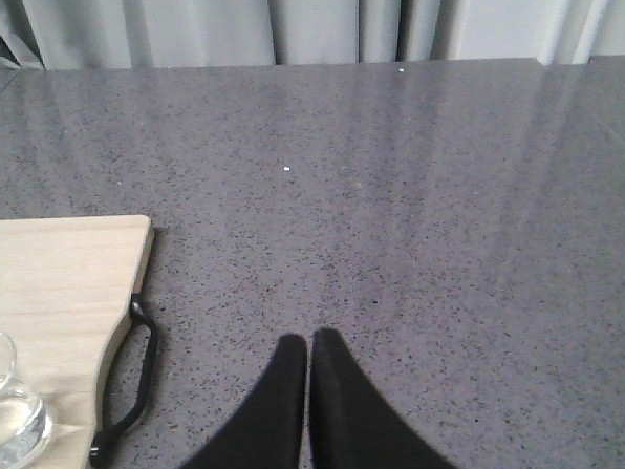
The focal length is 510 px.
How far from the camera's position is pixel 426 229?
425mm

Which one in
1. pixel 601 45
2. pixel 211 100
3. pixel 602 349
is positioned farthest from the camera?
pixel 601 45

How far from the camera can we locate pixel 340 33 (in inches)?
26.04

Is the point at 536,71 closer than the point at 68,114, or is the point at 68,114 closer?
the point at 68,114

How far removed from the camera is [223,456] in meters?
0.069

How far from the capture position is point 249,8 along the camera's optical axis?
631 mm

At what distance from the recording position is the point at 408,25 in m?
0.684

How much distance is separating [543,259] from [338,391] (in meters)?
0.358

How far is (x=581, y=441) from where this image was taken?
0.288 m

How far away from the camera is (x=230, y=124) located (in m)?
0.559

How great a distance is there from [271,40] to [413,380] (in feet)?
1.638

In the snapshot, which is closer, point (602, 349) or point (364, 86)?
point (602, 349)

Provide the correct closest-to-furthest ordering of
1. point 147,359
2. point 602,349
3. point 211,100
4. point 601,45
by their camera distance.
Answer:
point 147,359
point 602,349
point 211,100
point 601,45

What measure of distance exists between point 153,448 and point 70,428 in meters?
0.044

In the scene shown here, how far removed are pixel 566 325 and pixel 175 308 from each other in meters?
0.267

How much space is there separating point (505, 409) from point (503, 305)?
83mm

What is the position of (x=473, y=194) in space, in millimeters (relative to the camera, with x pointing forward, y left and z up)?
(464, -145, 36)

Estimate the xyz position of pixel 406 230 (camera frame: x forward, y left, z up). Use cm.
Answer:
(42.5, -7.8, 0.3)

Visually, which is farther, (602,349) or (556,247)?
(556,247)

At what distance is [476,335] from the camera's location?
34.3 centimetres

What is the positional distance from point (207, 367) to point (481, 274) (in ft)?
0.690

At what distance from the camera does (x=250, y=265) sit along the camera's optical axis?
39.0cm

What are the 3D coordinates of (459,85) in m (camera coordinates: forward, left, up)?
(0.639, -0.183, 0.185)
